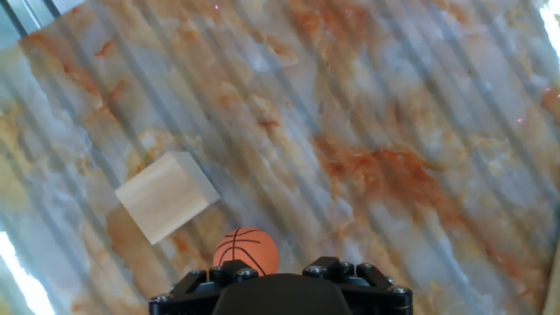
Query: What's the actual width across the cube located at (166,195)? Use millimetres.
Result: 75 millimetres
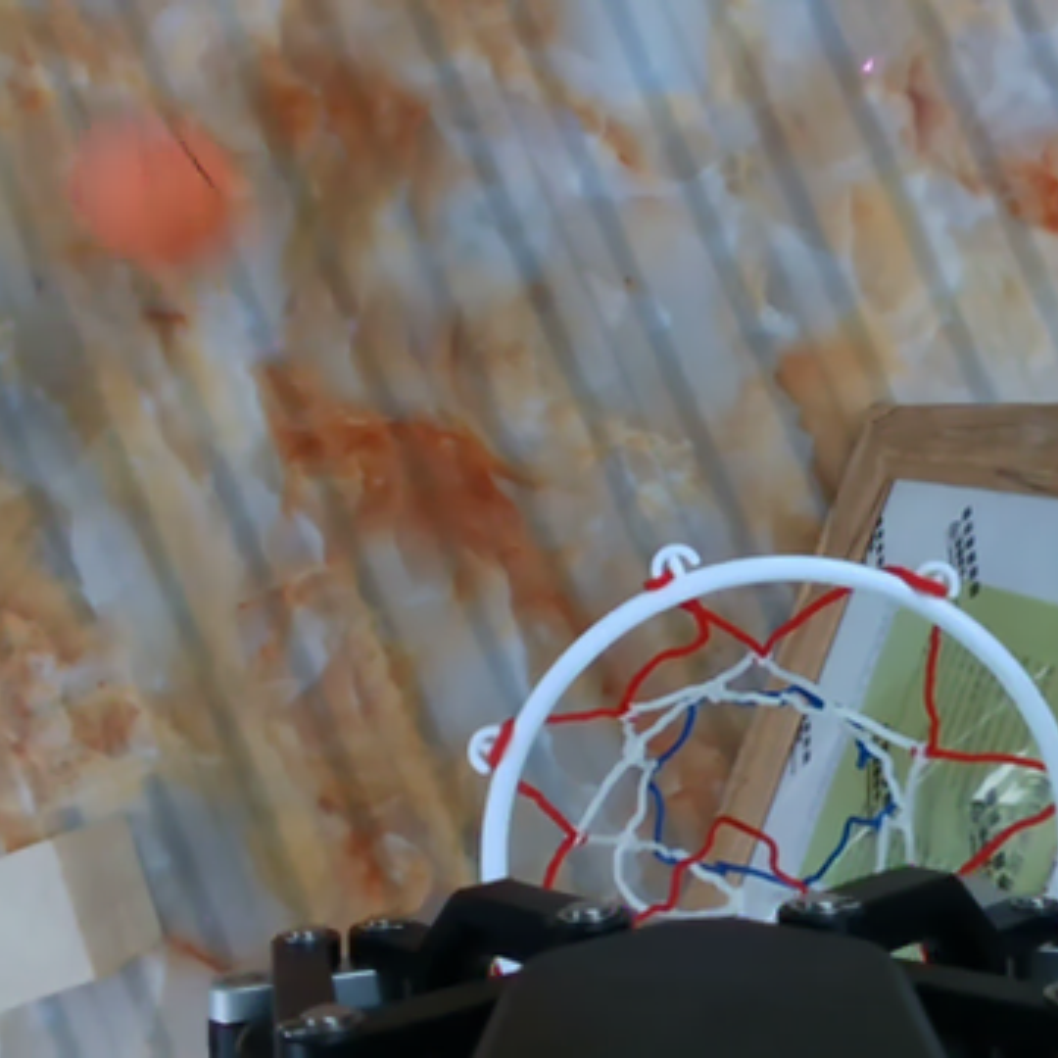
Query: What's the actual width across the ball located at (157,186)? Use millimetres.
Result: 77 millimetres
